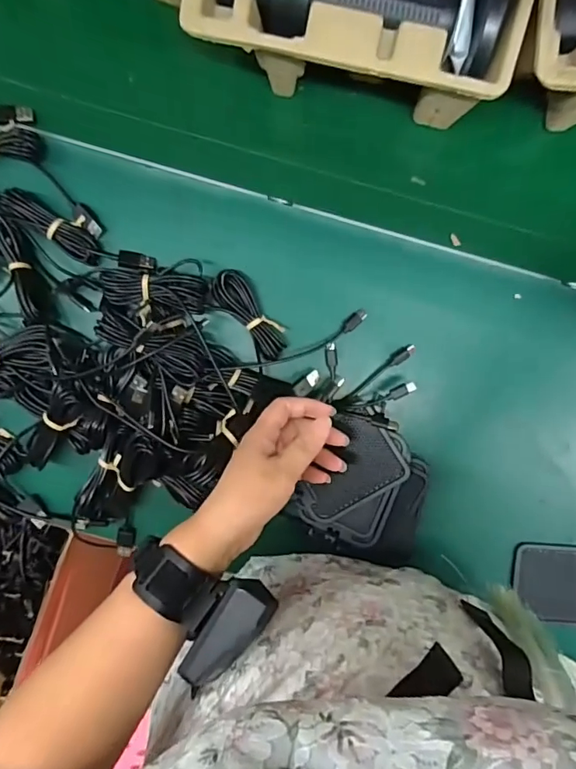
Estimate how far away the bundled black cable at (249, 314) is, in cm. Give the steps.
Edges: (216, 274), (283, 350)
Actual span ≈ 9.1 cm
Apparent span = √((283 − 216)² + (350 − 274)²) = 101 px
Focal length ≈ 490 px
Depth = focal length × actual span ÷ apparent span = 490 × 9.1 ÷ 101 = 44.1 cm
